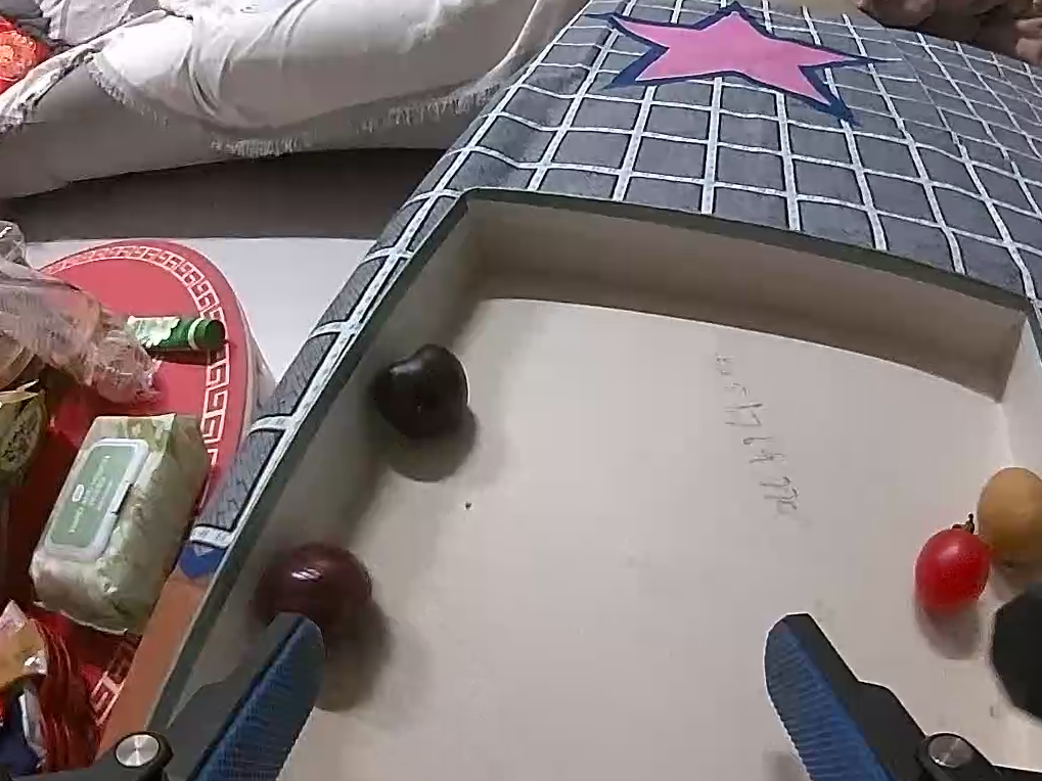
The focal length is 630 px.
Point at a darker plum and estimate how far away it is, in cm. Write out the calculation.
Location: (421, 392)
Edges: (386, 419), (464, 373)
Span in pixels = √((464 - 386)² + (419 - 373)²) = 91 px
Physical span ≈ 2.6 cm
Depth = focal length · physical span / span in pixels = 630 · 2.6 / 91 = 18.0 cm
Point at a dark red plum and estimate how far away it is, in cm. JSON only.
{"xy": [315, 588], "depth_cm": 13.9}
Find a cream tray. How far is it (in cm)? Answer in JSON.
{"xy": [742, 280], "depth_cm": 20.1}
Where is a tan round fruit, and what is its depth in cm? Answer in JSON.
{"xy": [1015, 503], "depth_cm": 13.6}
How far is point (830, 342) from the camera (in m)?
0.199
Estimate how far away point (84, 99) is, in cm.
106.2
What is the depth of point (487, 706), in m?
0.140
